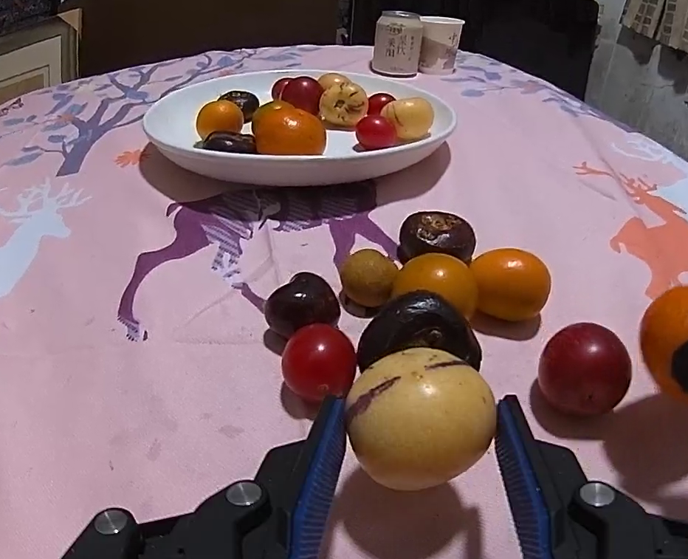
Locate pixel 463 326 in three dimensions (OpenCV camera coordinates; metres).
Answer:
(0.043, 0.017, 0.158)

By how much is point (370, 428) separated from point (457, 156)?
29.8 cm

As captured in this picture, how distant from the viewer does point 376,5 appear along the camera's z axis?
1.225 meters

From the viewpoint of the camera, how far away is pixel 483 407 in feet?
0.349

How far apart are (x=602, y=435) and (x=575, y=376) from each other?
0.107ft

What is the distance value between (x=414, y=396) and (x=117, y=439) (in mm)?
119

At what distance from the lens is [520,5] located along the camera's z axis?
1315mm

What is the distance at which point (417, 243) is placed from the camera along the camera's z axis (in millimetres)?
232

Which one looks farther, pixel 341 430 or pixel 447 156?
pixel 447 156

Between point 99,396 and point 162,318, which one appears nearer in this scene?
point 99,396

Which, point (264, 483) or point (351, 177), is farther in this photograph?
point (351, 177)

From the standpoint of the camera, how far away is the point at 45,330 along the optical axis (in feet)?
0.625

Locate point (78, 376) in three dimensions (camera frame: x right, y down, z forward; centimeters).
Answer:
(-11.8, 4.0, 17.2)

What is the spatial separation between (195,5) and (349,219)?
1.275 metres

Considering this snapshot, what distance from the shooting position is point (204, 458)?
0.149 meters

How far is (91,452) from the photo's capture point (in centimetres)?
14.5

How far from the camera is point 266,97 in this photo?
43.2cm

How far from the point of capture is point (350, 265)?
210 millimetres

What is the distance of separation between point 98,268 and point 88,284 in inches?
0.59

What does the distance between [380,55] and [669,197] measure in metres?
0.416

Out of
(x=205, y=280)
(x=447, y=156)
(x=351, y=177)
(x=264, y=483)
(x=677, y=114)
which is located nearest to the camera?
(x=264, y=483)

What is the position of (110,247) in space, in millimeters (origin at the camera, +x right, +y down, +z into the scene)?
(-141, -20, 246)

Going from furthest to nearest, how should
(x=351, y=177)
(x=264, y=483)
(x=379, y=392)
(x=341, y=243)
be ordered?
(x=351, y=177)
(x=341, y=243)
(x=379, y=392)
(x=264, y=483)
